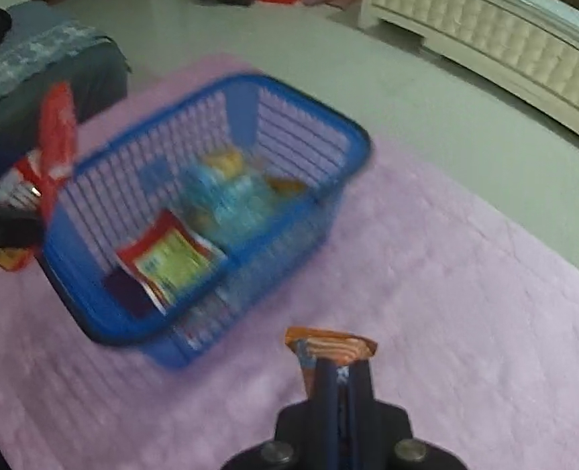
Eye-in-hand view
Roughly how far is the surface at x=341, y=318 from the surface at x=43, y=96 in the actual scene (m)? Answer in a sentence.
=> The actual distance between the surface at x=341, y=318 and the surface at x=43, y=96 is close to 0.696m.
Roughly how far is the surface at x=395, y=21 from the surface at x=396, y=65 in the actual scene (m)? Answer in a sentence.
=> The actual distance between the surface at x=395, y=21 and the surface at x=396, y=65 is close to 0.246m.
Roughly how far is the surface at x=331, y=385 from the surface at x=441, y=468 in the actual scene (m)? Answer in a sentence.
=> The actual distance between the surface at x=331, y=385 and the surface at x=441, y=468 is close to 0.041m.
Which is more close to camera, the surface at x=341, y=318 or the surface at x=395, y=21? Answer in a sentence.
=> Looking at the surface at x=341, y=318 and the surface at x=395, y=21, the camera sits closer to the surface at x=341, y=318.
How far away from the viewer does the surface at x=441, y=468 sit (m)? Answer in a sentence.
=> The camera sees the surface at x=441, y=468 at a depth of 0.067m.
